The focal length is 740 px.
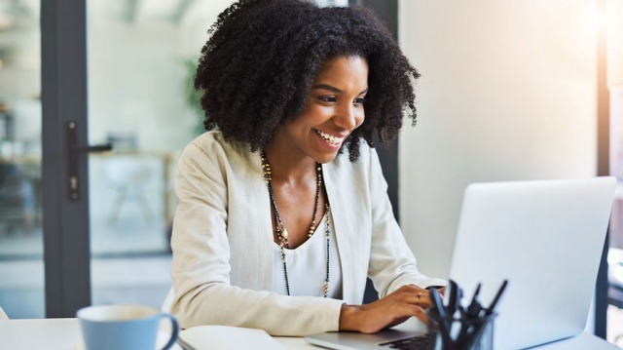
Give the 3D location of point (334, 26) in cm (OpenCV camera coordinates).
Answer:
(5, -32, 160)

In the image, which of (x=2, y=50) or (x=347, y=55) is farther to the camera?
(x=2, y=50)

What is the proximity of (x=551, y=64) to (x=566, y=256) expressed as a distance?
56.4 inches

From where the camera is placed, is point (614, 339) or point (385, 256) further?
point (614, 339)

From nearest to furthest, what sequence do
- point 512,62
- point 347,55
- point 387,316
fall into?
point 387,316 < point 347,55 < point 512,62

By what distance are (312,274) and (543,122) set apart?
1.19 meters

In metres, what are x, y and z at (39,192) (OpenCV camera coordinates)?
(-0.99, 0.06, 2.72)

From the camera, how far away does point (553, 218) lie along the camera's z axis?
3.49ft

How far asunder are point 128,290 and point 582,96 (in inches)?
71.1

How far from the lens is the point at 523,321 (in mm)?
1096

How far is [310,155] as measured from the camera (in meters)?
1.61

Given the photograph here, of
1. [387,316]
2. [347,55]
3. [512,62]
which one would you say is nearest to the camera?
[387,316]

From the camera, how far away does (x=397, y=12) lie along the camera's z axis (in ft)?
9.14

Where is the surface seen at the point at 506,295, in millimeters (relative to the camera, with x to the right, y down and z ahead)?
(274, 170, 1046)

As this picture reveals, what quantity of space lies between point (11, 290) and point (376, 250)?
5.53 ft

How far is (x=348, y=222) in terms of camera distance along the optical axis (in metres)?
1.63

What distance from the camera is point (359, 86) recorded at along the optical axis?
159 centimetres

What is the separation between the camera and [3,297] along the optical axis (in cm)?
278

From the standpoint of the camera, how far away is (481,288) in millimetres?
992

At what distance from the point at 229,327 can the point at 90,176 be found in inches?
68.6

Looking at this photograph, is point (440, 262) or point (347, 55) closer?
point (347, 55)

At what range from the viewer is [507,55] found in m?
2.44

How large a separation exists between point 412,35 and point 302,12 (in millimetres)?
1164
